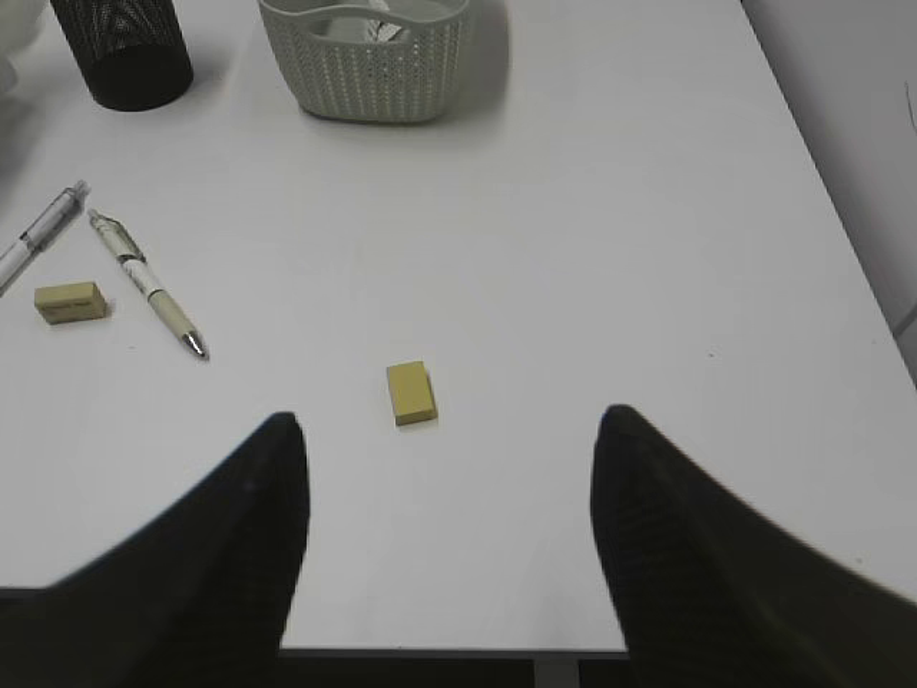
How far is the yellow eraser located at (409, 383) in front of your fingers, counting only the gripper's forward direction? Round it. Write numbers in words.
Twenty-three centimetres

How far apart are the fingertips and the silver pen located at (112, 232)? Round it. Write numbers in words.
Forty centimetres

aim check on the basket located at (341, 75), tolerance 4 centimetres
No

How far do I shift left or right to line up with the yellow eraser located at (409, 383)? Round it. Write numbers in words.
Two centimetres to the left

Tool tip moves 30 centimetres along its heading. Still short of the basket located at (341, 75) afterwards?
Yes

